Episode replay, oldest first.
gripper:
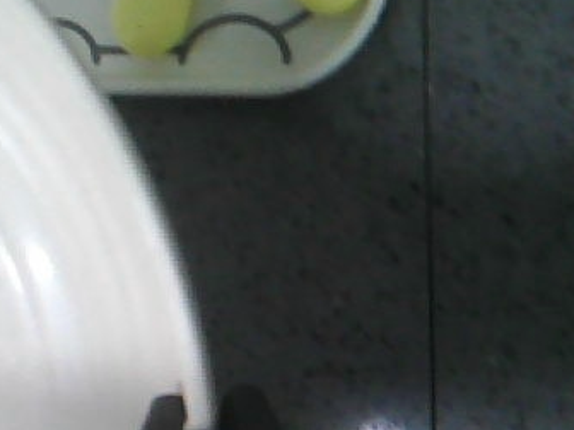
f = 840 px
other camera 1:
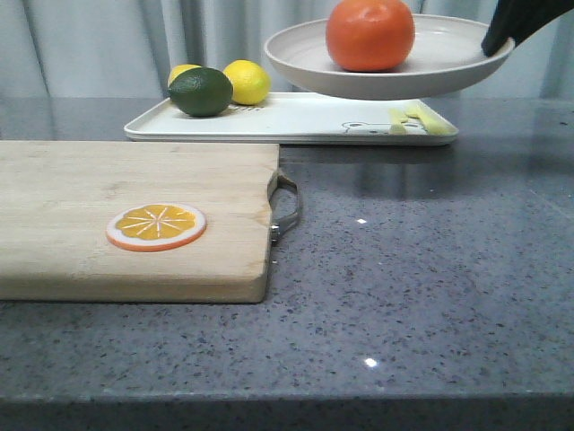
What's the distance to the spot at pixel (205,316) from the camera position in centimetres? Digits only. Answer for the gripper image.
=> 23.4
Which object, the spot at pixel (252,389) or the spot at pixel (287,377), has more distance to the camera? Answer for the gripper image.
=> spot at pixel (287,377)
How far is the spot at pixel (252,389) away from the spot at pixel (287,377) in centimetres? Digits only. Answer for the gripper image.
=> 11.7
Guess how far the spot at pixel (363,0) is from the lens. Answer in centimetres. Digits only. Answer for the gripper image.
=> 21.8
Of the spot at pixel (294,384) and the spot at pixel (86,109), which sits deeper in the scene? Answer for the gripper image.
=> spot at pixel (294,384)
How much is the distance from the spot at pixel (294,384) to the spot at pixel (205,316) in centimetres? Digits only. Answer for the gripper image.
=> 3.1
